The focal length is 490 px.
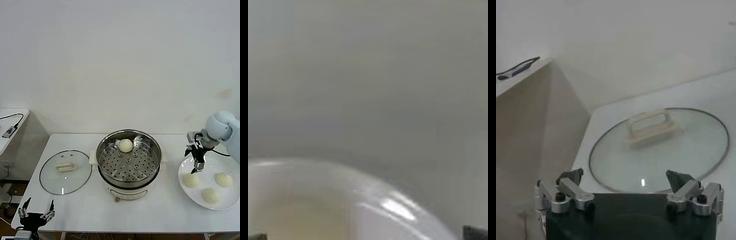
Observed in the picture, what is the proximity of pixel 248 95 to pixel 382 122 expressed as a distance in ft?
0.326

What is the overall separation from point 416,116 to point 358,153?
0.170 ft

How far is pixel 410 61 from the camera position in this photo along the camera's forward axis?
0.370 meters

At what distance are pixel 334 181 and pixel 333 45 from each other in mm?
100

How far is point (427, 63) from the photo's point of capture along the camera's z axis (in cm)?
37.2

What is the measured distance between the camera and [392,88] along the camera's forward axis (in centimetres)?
36.7

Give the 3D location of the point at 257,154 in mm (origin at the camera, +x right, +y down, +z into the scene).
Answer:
(-80, 25, 349)

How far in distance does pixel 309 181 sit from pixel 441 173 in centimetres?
10.2

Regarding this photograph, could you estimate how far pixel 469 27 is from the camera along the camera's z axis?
378 mm

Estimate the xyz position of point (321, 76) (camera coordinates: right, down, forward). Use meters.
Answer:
(-0.035, -0.032, 0.358)

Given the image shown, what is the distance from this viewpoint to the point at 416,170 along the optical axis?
368 millimetres

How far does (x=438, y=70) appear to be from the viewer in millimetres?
373

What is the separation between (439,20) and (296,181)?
6.39 inches

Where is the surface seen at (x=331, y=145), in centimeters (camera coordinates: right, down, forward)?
(-2.7, 1.9, 35.8)

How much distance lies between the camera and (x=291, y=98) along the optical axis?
35.4cm

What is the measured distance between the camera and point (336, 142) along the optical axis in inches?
14.12

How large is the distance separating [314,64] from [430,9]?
99 mm

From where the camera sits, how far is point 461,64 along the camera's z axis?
1.234ft
